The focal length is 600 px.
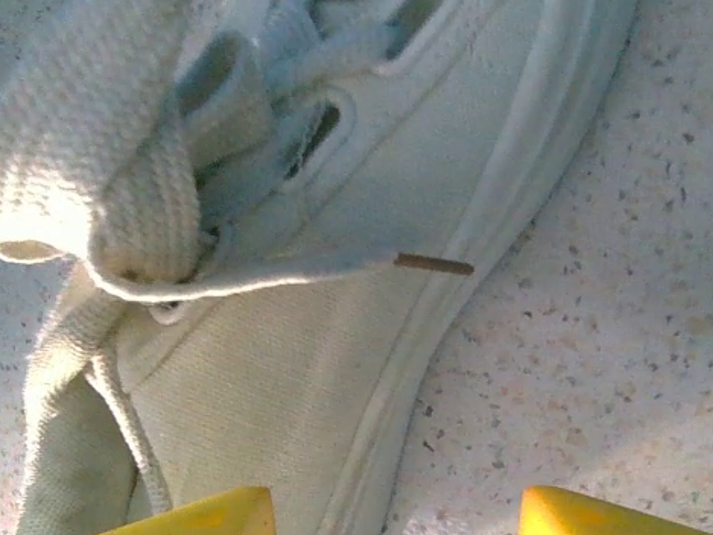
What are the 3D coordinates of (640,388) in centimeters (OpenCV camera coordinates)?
(7.1, 3.0, 14.3)

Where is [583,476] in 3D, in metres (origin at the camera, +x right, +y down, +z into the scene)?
(0.059, 0.054, 0.149)

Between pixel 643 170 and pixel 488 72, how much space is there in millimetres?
54

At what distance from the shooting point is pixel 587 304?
0.492 ft

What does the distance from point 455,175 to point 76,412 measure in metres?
0.092

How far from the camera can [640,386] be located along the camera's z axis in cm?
14.3

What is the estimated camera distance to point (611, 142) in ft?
0.486

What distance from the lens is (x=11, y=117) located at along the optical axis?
0.286 feet

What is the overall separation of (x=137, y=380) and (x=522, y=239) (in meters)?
0.101

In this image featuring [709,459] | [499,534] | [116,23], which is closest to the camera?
[116,23]

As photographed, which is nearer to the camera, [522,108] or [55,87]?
[55,87]

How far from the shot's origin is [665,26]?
14.3 cm

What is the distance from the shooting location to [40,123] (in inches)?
3.43

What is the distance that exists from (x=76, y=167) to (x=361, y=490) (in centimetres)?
10.5

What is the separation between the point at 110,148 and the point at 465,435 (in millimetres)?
120

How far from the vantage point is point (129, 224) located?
0.092 meters

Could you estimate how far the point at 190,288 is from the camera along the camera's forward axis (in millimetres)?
97

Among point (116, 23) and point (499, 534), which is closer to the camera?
point (116, 23)

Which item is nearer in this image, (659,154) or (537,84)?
(537,84)

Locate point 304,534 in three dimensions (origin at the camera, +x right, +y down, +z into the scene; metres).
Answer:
(-0.012, 0.065, 0.141)

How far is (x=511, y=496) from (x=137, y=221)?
0.122 m

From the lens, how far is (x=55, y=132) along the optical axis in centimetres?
8.7

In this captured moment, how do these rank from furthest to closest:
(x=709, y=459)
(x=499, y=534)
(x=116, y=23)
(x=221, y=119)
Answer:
(x=499, y=534) > (x=709, y=459) > (x=221, y=119) > (x=116, y=23)
